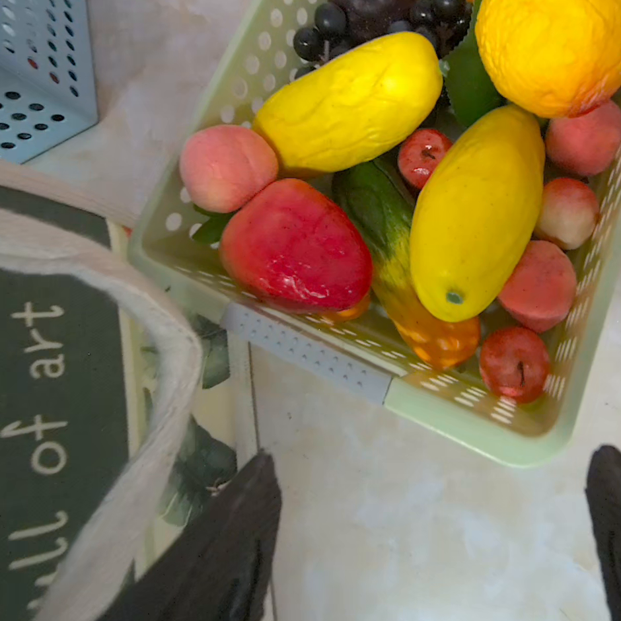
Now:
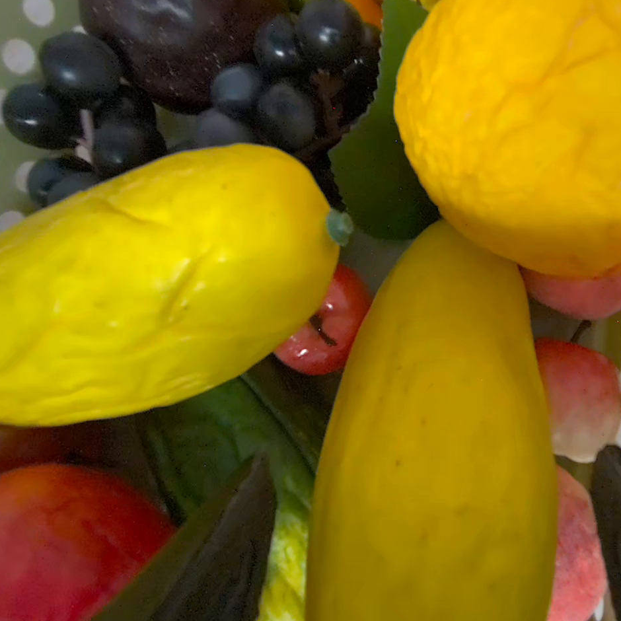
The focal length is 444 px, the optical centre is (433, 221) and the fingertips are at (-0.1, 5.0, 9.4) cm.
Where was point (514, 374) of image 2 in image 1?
[523, 157]
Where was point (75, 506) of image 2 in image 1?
[315, 191]
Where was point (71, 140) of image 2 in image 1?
[319, 56]
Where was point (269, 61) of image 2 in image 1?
[416, 18]
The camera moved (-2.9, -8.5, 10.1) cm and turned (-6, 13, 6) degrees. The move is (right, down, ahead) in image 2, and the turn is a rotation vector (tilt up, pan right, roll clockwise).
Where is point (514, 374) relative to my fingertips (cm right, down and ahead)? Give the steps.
Same point in image 1: (523, 157)
Lens distortion: small
Without the rotation = (523, 157) rotated by (6, -13, -6) degrees = (412, 106)
Disparity in y = 106 - 374 = -268 px
Pixels from centre = 106 - 221 = -115 px
Depth = (focal length · move down - pixels from centre · move ahead) / disparity = (444 · (-8.5) - (-115) · 10.1) / (-268) = (-3774 - (-1161.5)) / (-268) = -2612.5 / (-268) = 9.7 cm
Right of the camera ≈ 1.8 cm
Down from the camera ≈ 3.1 cm
Offset = (right, down, depth) - fingertips = (1.8, 3.1, 9.7) - (-0.1, 5.0, 9.4) = (1.9, -1.9, 0.3) cm
Would closing now pinch that exact spot? maybe
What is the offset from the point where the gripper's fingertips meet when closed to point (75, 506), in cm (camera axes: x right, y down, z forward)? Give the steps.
Same point in image 1: (315, 191)
Lens distortion: small
Without the rotation = (315, 191) rotated by (6, -13, -6) degrees = (190, 158)
Disparity in y = 158 - 506 = -348 px
Pixels from centre = 158 - 221 = -63 px
Depth = (focal length · move down - pixels from centre · move ahead) / disparity = (444 · (-8.5) - (-63) · 10.1) / (-348) = (-3774 - (-636.3)) / (-348) = -3137.7 / (-348) = 9.0 cm
Right of the camera ≈ -7.3 cm
Down from the camera ≈ 5.4 cm
Offset = (right, down, depth) - fingertips = (-7.3, 5.4, 9.0) - (-0.1, 5.0, 9.4) = (-7.2, 0.4, -0.4) cm
Would closing now pinch that exact spot? no
